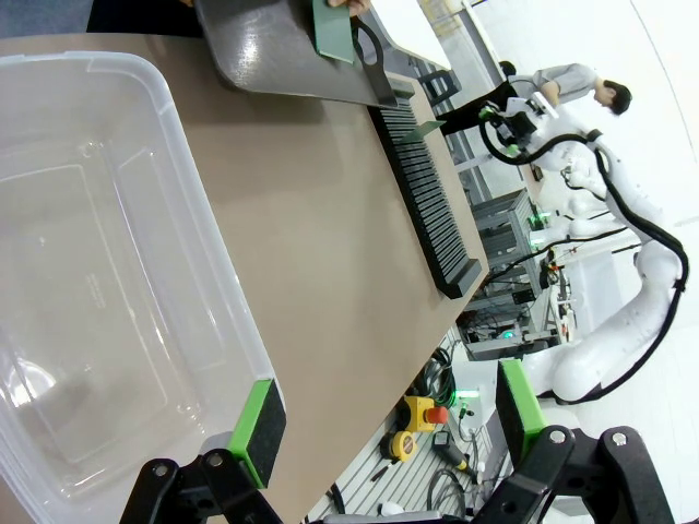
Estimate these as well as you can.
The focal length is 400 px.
Between the surface at 542,338 and the surface at 529,501, the nearer to the camera turns out to be the surface at 529,501.
The estimated depth of the surface at 244,181 from the camera is 18.0 inches.
From the viewpoint of this photo, the surface at 507,207 is 95.3 inches away.
The vector from the surface at 471,320 to the surface at 507,207 has a length of 36.6 inches.
From the viewpoint of this photo, the surface at 471,320 is 114.2 inches away.
The camera sees the surface at 429,145 at a depth of 37.2 inches.
Measured from the camera, the surface at 573,438 is 3.4 inches away.
